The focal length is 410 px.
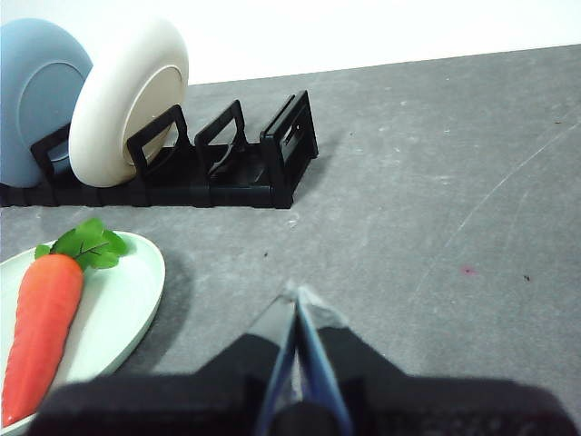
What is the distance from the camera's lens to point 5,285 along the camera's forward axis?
36.1 cm

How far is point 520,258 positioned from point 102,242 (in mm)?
334

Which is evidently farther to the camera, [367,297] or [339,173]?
[339,173]

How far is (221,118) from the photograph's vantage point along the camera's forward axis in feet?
1.417

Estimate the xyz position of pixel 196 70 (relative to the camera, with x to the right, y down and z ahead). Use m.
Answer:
(-0.200, -0.289, 0.812)

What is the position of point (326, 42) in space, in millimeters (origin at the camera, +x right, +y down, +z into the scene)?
(50, -306, 720)

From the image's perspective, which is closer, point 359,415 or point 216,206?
point 359,415

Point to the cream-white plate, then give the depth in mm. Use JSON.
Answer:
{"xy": [128, 101], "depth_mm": 383}

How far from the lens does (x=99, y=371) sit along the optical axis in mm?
255

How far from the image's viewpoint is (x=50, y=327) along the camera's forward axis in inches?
11.21

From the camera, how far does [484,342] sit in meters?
0.241

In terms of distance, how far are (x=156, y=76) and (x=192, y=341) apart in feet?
0.877

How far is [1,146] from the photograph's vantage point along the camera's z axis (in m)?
0.438

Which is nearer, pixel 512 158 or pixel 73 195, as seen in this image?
pixel 512 158

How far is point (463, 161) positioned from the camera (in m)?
0.410

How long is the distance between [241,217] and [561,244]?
0.880ft

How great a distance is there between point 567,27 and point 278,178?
53.7cm

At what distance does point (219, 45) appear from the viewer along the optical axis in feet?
2.535
